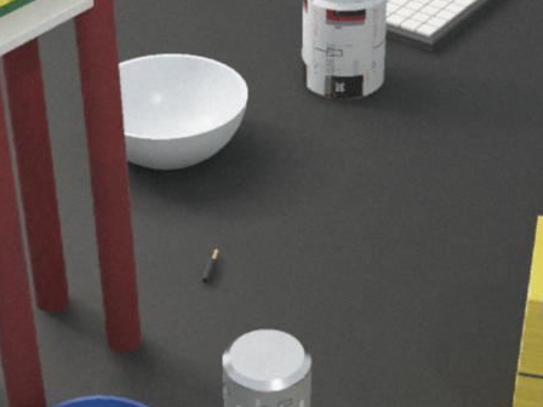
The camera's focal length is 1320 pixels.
Okay, the point at [26, 102] versus the jar at [344, 27]: which one's closer to the camera? -> The point at [26, 102].
Check: the bowl at [178, 109] nearer than 2 meters to camera? True or false? -> True.
So which is further, the point at [142, 164] or the point at [40, 242]? -> The point at [142, 164].
distance from camera to the point at [43, 393]? -> Approximately 0.92 meters.
What's the z-distance of the point at [410, 131] from the camera? -> Approximately 1.24 meters.
Are the camera and the point at [167, 76] separated by more than 2 meters? True or false? -> False.
What's the length of the vector from the jar at [344, 27] to the bowl at [178, 109]? -> Approximately 0.17 meters.
